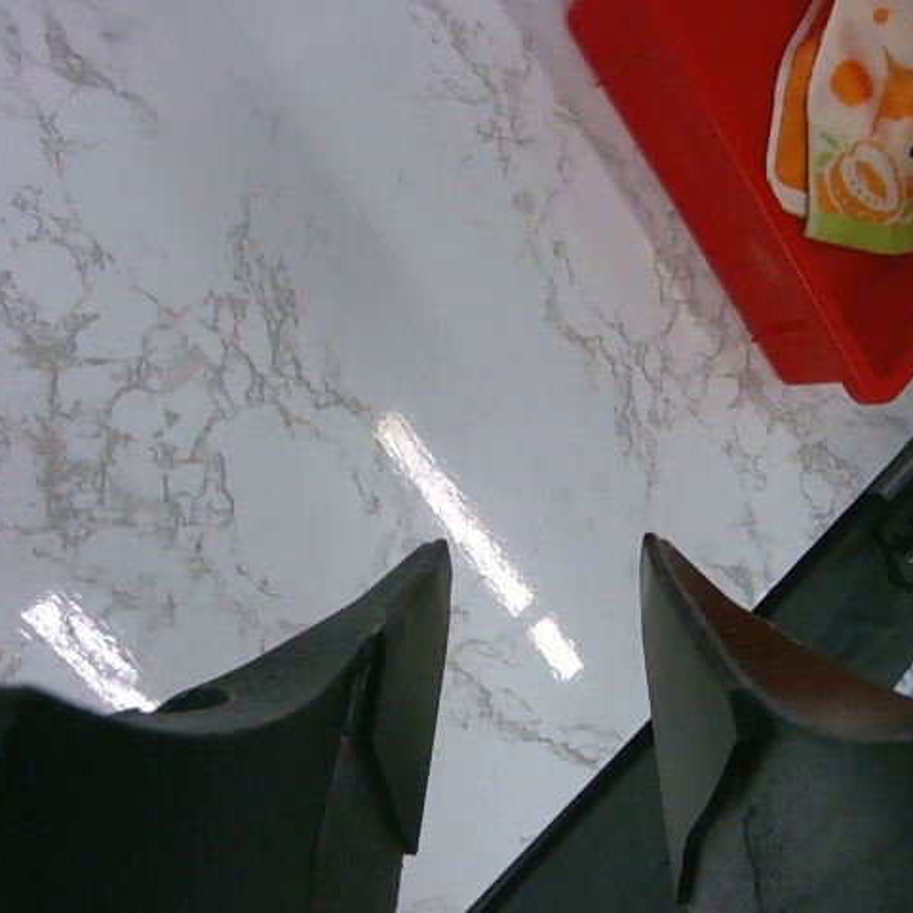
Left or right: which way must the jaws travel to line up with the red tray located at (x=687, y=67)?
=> It's right for the red tray located at (x=687, y=67).
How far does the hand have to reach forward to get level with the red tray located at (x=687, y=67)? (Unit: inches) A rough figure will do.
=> Around 12 in forward.
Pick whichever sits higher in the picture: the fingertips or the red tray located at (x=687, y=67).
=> The red tray located at (x=687, y=67) is higher in the picture.
